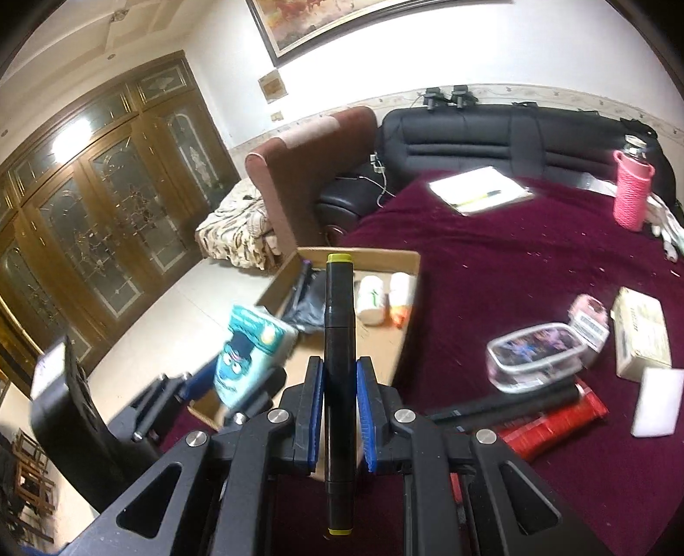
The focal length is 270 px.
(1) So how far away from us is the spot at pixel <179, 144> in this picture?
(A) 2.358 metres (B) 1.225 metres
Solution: (A)
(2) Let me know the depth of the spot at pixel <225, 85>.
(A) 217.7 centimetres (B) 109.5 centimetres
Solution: (A)
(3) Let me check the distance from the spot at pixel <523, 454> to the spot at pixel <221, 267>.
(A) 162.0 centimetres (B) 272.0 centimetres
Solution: (B)
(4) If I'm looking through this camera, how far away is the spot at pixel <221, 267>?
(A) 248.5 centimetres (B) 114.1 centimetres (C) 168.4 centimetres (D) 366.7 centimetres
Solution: (A)
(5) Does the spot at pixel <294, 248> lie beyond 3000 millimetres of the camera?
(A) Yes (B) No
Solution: (B)
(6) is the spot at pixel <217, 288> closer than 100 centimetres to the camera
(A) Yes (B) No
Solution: (B)
